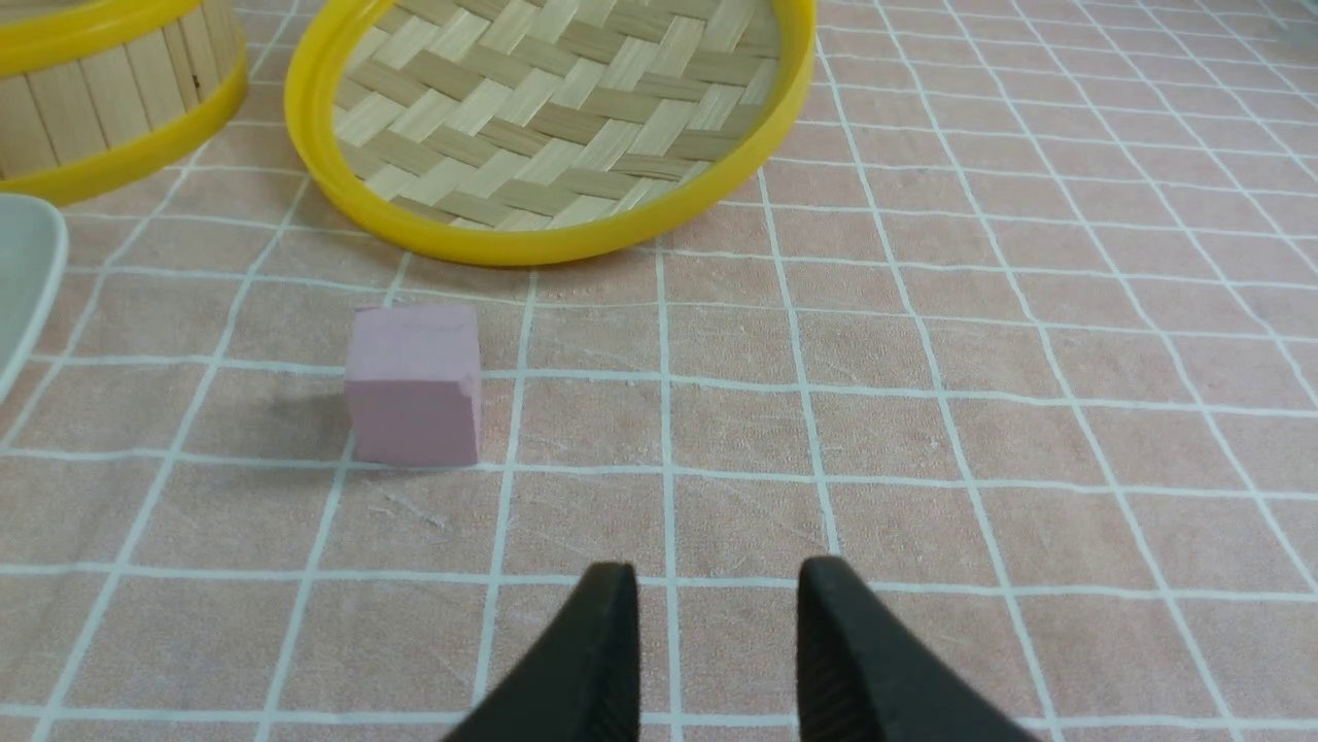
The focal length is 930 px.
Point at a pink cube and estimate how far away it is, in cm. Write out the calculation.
Location: (414, 351)
Edge pixels: (412, 306), (412, 466)
Size in pixels = 466 - 306 = 160 px
Actual size ≈ 4.7 cm
Distance from the camera = focal length * actual size / size in pixels = 930 * 4.7 / 160 = 27.3 cm
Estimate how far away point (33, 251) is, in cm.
30.5
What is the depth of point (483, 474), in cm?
27.8
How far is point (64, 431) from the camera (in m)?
0.276
